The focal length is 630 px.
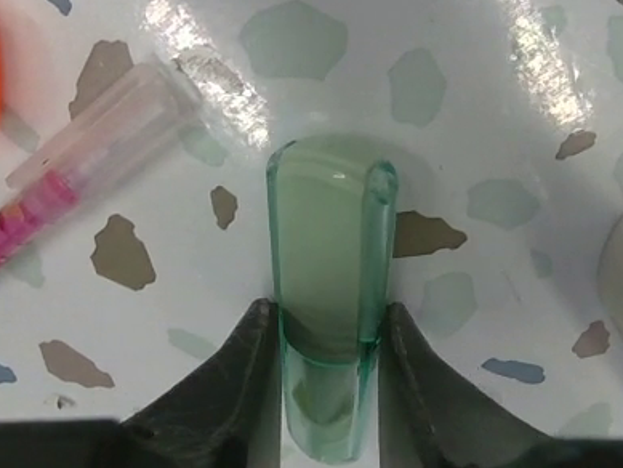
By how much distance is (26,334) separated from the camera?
0.164 metres

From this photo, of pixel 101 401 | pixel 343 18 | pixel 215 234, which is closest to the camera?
pixel 343 18

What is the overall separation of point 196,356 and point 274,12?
0.287ft

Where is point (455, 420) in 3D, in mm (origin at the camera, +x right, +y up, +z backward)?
(18, -24, -79)

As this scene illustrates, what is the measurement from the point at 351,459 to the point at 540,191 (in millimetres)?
90

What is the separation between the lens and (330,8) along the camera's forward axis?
0.396 ft

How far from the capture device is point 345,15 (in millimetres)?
121

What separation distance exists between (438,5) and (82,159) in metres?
0.078

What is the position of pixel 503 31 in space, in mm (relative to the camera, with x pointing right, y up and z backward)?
(37, 39, -120)

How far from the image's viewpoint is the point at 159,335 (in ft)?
0.526

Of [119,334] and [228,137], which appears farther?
[119,334]

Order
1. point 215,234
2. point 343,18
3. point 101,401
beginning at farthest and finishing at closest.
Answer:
point 101,401 → point 215,234 → point 343,18

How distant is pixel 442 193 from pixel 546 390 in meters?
0.062

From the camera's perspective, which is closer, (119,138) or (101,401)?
(119,138)

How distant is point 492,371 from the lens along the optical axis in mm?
157

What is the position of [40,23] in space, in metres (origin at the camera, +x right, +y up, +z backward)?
(-0.054, 0.042, -0.127)

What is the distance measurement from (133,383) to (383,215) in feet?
0.280

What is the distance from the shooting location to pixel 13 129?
0.138 metres

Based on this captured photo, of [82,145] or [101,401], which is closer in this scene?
[82,145]

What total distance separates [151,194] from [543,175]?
0.086 m

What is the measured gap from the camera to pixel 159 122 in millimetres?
132

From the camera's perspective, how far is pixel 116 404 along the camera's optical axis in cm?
17.2

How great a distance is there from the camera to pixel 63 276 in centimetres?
15.4
